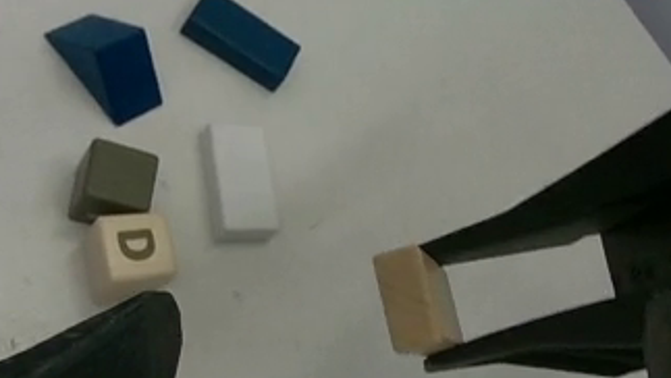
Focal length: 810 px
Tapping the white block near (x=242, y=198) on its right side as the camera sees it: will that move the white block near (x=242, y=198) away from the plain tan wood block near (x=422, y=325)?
Yes.

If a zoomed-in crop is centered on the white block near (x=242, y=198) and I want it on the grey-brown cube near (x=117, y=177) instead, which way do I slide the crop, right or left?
Left.

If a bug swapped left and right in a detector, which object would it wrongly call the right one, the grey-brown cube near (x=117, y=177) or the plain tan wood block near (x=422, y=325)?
The grey-brown cube.

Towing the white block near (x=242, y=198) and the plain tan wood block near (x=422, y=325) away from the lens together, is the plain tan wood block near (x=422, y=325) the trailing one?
Yes.

